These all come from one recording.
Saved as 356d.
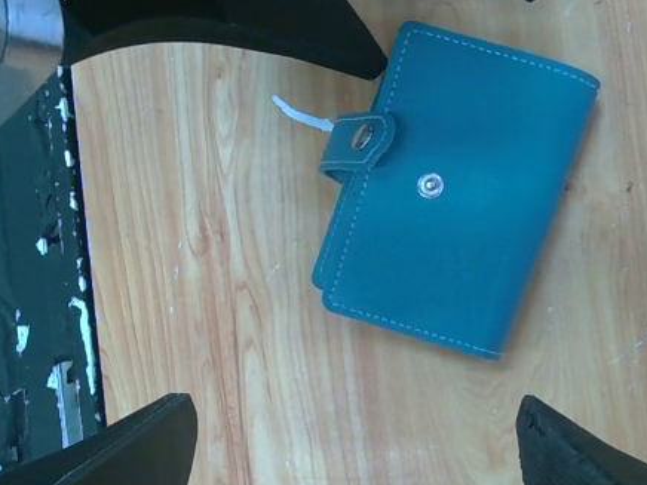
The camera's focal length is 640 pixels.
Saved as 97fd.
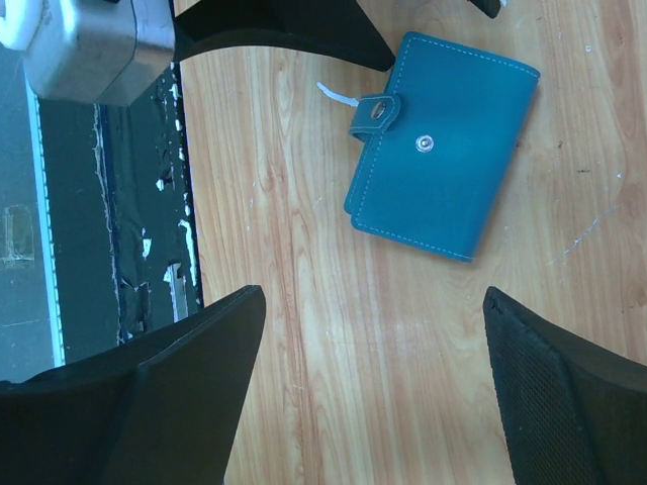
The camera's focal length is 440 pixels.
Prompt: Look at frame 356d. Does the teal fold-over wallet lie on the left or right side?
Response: right

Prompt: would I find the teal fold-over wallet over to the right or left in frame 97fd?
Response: right

